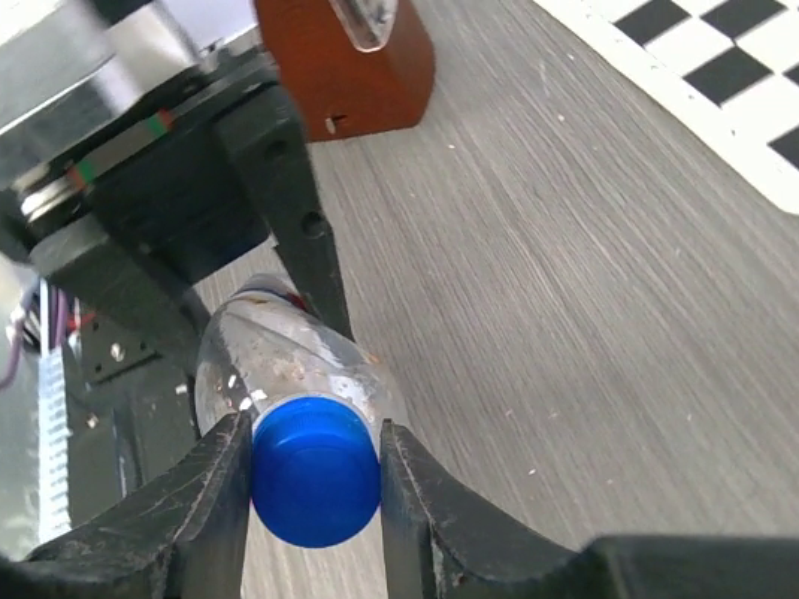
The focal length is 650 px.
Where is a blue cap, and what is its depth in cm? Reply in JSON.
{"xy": [317, 474], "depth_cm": 13.7}
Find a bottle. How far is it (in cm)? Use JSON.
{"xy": [283, 369], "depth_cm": 17.6}
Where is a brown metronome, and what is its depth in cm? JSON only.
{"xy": [348, 45], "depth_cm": 42.2}
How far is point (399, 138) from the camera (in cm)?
47.2
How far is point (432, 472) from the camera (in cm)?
10.7
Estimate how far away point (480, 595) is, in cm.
5.3
